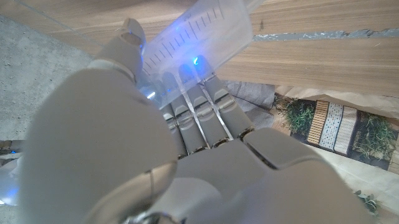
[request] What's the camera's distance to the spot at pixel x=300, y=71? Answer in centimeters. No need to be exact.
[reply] 34 centimetres
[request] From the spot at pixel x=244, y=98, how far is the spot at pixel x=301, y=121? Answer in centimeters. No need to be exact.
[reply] 18 centimetres
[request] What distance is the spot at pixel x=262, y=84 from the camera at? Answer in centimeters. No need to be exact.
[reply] 49 centimetres
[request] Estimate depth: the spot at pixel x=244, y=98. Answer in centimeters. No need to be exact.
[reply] 52 centimetres
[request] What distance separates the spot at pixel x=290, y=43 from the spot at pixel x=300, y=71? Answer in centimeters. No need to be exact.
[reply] 12 centimetres
